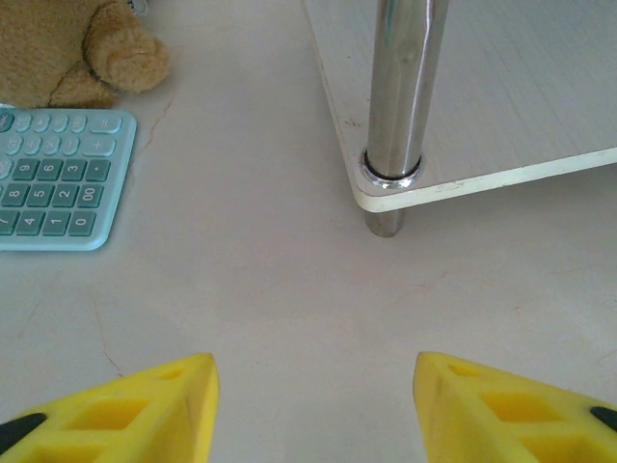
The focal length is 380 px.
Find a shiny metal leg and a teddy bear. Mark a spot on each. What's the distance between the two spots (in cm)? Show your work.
Shiny metal leg: pixel (410, 24), depth ≈ 11.0 cm
Teddy bear: pixel (71, 53), depth ≈ 29.2 cm
Offset across the image ≈ 22.8 cm
Depth offset = 29.2 − 11.0 = 18.2 cm
Straight-line distance = √(offset across the image² + depth offset²) = √(22.8² + 18.2²) = 29.2 cm
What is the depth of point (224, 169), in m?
0.278
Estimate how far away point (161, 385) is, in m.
0.074
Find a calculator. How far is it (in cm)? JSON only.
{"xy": [65, 158], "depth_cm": 27.8}
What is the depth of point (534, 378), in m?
0.197
